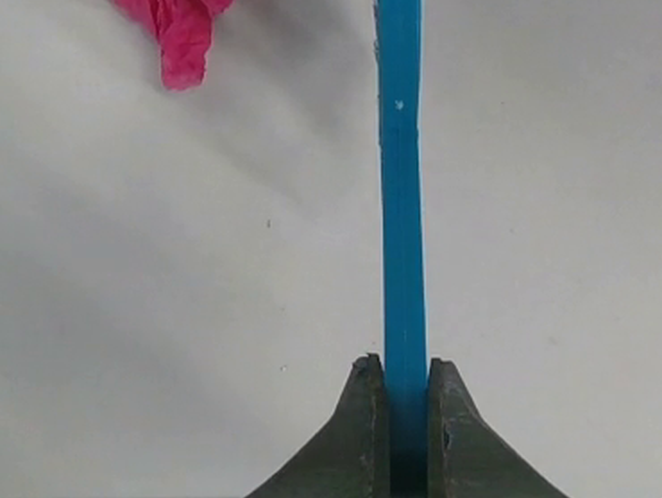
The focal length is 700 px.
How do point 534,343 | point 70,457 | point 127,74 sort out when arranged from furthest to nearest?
1. point 70,457
2. point 534,343
3. point 127,74

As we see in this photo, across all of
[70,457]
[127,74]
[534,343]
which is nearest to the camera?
[127,74]

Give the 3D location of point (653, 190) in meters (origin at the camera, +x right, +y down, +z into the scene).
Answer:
(0.127, -0.023, 0.262)

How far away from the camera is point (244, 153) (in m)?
0.268

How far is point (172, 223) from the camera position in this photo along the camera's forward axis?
0.277 m

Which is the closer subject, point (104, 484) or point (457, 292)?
point (457, 292)

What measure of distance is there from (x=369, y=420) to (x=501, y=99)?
0.183 meters

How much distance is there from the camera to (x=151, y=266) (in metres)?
0.283

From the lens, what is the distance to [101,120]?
268mm

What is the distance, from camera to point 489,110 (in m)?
0.258

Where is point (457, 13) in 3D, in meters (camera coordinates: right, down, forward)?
(0.045, -0.084, 0.249)

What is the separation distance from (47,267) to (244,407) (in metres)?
0.095

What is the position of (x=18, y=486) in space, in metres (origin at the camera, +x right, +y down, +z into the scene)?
(-0.134, 0.103, 0.315)

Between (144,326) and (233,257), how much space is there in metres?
0.048

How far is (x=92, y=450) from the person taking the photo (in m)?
0.308

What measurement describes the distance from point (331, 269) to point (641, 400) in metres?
0.146

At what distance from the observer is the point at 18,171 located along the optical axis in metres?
0.275

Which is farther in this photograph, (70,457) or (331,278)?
(70,457)

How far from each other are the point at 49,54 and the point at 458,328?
0.183 m

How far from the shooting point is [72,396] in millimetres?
301

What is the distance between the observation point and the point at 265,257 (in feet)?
0.915

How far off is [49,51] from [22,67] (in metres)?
0.012
